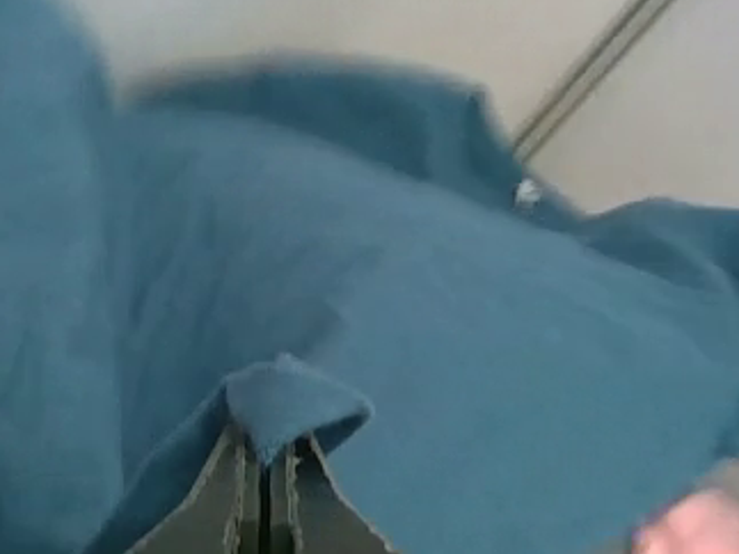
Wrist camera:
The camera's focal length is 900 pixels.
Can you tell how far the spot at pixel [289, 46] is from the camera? Approximately 0.802 m
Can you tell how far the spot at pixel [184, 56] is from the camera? Approximately 0.750 m
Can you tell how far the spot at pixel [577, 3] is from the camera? Approximately 0.943 m
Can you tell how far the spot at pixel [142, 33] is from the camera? Approximately 0.713 m
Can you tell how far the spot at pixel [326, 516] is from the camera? Approximately 0.100 m
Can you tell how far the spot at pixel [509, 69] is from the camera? Approximately 0.978 m
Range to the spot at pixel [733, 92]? Approximately 0.937 m
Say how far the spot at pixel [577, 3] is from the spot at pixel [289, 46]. Approximately 0.320 m
